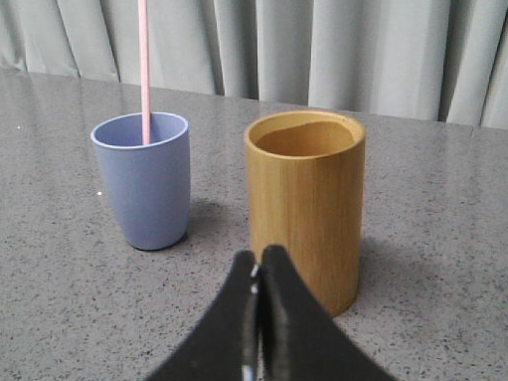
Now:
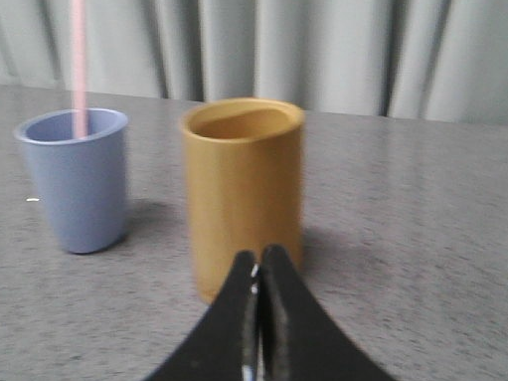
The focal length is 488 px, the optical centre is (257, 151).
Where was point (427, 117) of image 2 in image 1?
[487, 125]
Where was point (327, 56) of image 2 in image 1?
[384, 58]
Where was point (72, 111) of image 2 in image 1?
[137, 115]
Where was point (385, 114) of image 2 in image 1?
[442, 119]
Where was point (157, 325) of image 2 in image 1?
hidden
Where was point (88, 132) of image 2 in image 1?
[152, 136]
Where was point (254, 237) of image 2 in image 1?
[315, 248]
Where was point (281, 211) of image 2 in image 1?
[346, 227]
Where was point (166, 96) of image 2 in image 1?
[219, 92]
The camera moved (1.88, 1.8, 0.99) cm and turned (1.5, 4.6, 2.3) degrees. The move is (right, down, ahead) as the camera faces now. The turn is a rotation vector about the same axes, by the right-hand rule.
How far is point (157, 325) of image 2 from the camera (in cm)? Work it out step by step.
Same point in image 1: hidden, so can't triangulate
Depth ≈ 32.6 cm
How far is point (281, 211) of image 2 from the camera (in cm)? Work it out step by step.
Same point in image 1: (346, 227)
Lens distortion: small
With the camera's turn undone = (346, 227) rotated by (-1.5, -4.6, -2.3) degrees = (310, 236)
Disparity in x = 310 - 281 = 29 px
Pixels from centre = 310 - 257 = 53 px
Depth = (focal length · move right - pixels from centre · move ahead) / disparity = (488 · 1.88 - 53 · 0.99) / 29 = (917.44 - 52.47) / 29 = 864.97 / 29 = 29.8 cm
